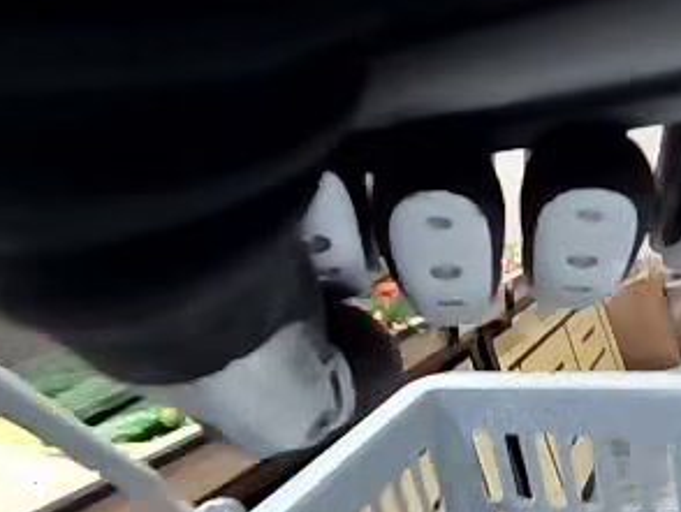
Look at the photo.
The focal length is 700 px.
**Question:** how far away is the spot at pixel (429, 276) from the camera in this shot
Use inches. Roughly is fine.
**Answer:** 4 inches

**Question:** need distance the spot at pixel (612, 181) to the spot at pixel (154, 75)
Use inches. Roughly is fine.
**Answer:** 2 inches

**Question:** How far would I have to move to get from the spot at pixel (42, 309) to the spot at pixel (429, 276) in a straight line in inches? Roughly is fine.
**Answer:** 2 inches

**Question:** Tell me the distance between the camera and the spot at pixel (348, 107). Use inches. Roughly is fine.
**Answer:** 3 inches

**Question:** please estimate depth for the spot at pixel (24, 297)
Use inches. Roughly is fine.
**Answer:** 3 inches

